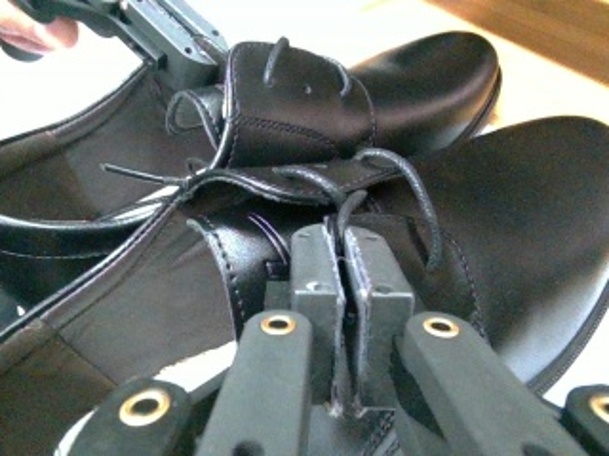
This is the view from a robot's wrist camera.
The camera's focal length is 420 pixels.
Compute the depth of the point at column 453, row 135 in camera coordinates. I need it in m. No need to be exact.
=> 0.22 m
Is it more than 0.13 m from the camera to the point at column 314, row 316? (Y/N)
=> N
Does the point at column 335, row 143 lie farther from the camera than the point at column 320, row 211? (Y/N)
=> Y
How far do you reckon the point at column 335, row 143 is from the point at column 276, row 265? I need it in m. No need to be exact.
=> 0.07 m
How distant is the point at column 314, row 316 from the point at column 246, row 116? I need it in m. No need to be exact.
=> 0.07 m
